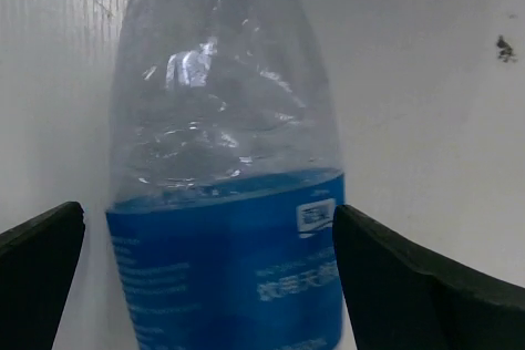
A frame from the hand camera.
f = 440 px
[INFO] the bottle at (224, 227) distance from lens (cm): 14.1
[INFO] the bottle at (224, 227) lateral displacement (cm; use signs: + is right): +0.6
